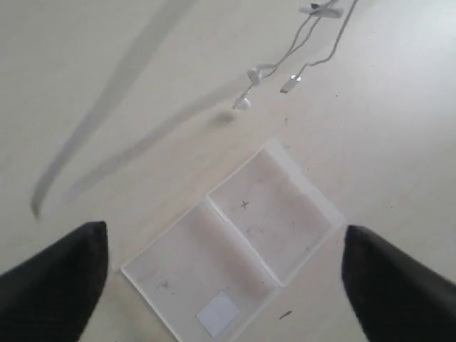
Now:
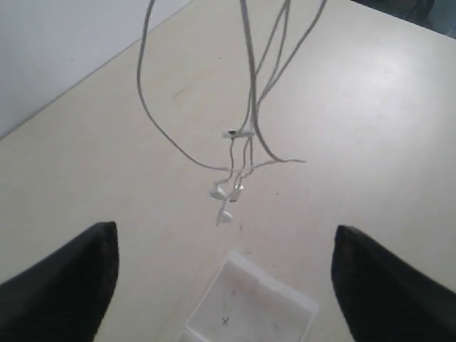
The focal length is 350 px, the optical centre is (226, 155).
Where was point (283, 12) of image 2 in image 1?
out of view
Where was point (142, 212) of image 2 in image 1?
[185, 67]
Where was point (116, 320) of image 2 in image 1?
[136, 168]
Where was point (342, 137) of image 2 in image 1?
[428, 57]
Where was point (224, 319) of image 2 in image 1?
[244, 202]
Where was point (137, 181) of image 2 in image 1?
[188, 30]
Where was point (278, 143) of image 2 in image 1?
[356, 39]
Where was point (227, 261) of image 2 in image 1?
[263, 148]
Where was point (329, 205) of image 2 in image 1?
[387, 127]
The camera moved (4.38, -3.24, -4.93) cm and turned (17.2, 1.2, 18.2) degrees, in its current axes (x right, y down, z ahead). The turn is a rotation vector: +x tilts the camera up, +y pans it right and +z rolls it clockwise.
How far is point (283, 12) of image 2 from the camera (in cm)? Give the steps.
In image 1: out of view, so can't triangulate
Estimated depth ~ 74.0 cm
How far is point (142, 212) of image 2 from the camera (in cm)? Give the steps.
In image 1: (185, 67)
Lens distortion: small
With the camera's turn undone = (185, 67) rotated by (-17.2, -1.2, -18.2) degrees = (170, 190)
Parallax in x = 170 - 142 = 28 px
Pixels from centre = 170 - 226 = -56 px
Depth = (focal length * move right - pixels from centre * move ahead) / parallax = (350 * 4.38 - (-56) * (-4.93)) / 28 = (1533 - 276.08) / 28 = 1256.92 / 28 = 44.9 cm
